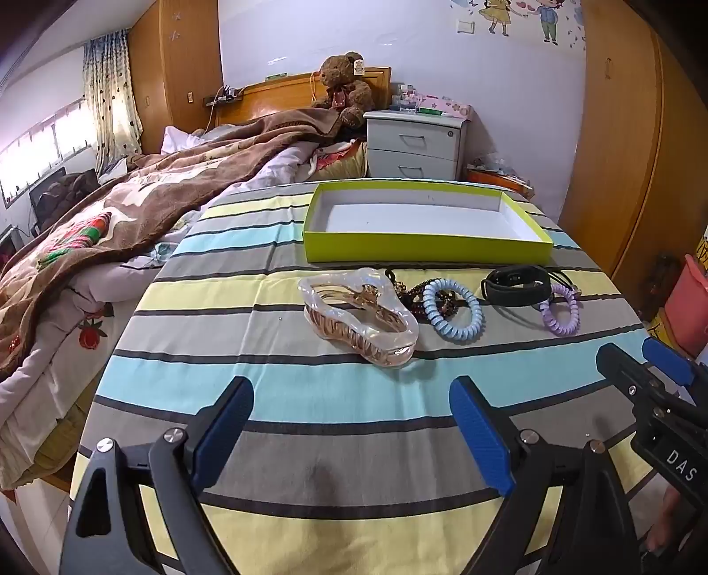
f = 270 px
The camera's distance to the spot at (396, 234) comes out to 239 mm.
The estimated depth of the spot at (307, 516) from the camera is 109 mm.
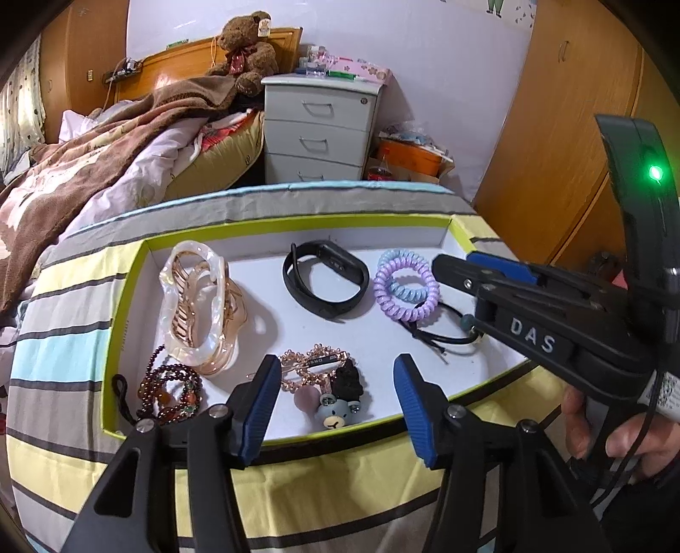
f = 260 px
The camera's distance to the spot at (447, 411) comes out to 75 mm.
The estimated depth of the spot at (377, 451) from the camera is 128 mm.
